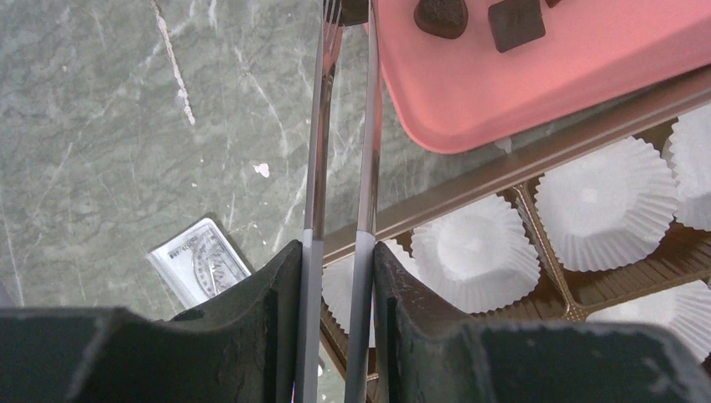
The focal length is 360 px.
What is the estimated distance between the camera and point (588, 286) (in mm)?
228

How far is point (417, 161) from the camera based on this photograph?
0.260 meters

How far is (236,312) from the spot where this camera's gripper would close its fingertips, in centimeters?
7.5

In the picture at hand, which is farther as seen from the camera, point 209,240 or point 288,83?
point 209,240

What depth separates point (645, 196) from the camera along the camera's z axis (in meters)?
0.224

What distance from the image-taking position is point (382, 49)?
23.6cm

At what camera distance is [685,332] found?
0.811ft

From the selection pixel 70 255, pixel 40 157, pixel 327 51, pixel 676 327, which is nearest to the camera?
pixel 327 51

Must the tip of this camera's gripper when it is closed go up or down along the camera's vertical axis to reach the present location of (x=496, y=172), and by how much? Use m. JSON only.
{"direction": "up", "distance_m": 0.036}

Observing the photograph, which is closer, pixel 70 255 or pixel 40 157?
pixel 40 157

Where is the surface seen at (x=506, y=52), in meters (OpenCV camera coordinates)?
(0.095, -0.095, 0.226)

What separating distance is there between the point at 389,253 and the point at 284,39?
0.192 meters

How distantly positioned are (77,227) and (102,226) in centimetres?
2.8

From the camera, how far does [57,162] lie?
12.43 inches

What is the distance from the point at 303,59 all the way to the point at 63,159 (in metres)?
0.236

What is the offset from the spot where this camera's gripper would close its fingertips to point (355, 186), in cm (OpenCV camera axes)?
(0.7, -3.0, 12.4)

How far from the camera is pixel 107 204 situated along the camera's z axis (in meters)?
0.319

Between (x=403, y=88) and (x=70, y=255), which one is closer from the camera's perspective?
(x=403, y=88)

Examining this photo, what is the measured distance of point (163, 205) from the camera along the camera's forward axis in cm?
30.9

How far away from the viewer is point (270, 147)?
10.88 inches

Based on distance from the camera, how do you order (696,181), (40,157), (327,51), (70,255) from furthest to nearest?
(70,255), (40,157), (696,181), (327,51)

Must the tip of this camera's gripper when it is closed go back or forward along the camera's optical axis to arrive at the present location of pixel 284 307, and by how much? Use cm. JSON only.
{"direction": "back", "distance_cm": 6.1}

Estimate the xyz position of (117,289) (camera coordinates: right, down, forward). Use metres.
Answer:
(-0.230, 0.083, 0.348)

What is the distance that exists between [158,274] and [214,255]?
2.69 inches

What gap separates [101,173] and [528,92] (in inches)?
13.52

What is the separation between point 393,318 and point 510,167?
0.553ft

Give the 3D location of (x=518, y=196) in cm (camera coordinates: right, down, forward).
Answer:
(9.4, -0.4, 20.7)
